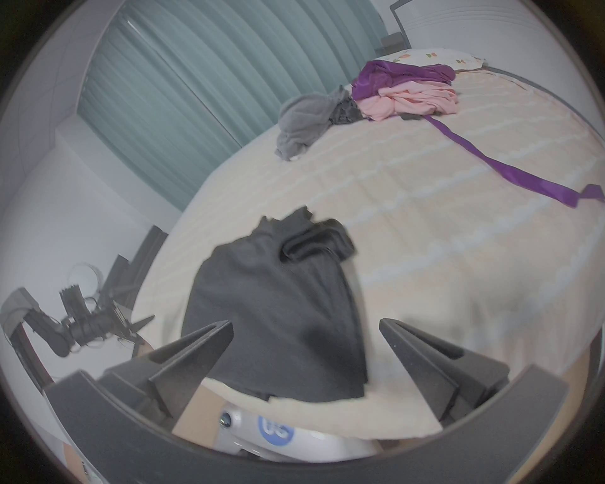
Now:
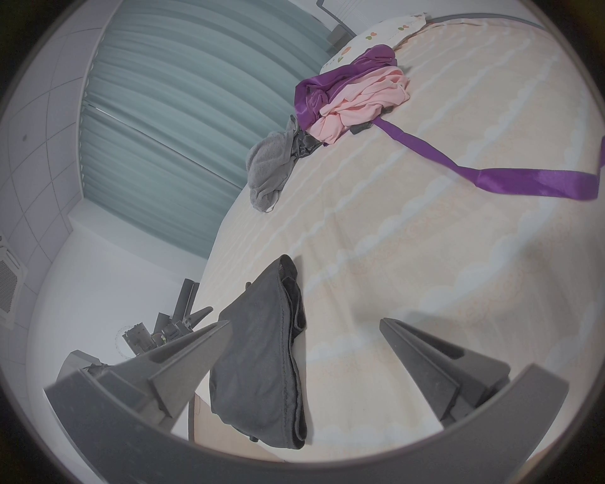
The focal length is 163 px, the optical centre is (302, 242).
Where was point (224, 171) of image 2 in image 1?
[230, 124]
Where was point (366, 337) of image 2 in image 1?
[434, 253]
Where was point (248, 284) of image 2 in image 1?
[264, 219]
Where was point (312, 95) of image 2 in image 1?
[377, 75]
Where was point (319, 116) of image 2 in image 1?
[376, 94]
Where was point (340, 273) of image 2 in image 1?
[400, 207]
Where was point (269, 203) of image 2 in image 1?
[296, 152]
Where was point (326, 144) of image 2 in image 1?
[371, 119]
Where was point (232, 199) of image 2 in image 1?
[230, 154]
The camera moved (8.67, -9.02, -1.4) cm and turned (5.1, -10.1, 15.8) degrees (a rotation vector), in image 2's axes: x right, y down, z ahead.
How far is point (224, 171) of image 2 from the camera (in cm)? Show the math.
In image 1: (230, 124)
Lens distortion: too large to triangulate
Estimated depth ~ 153.9 cm
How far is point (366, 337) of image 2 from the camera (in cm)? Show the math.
In image 1: (434, 253)
Lens distortion: too large to triangulate
Estimated depth ~ 11.3 cm
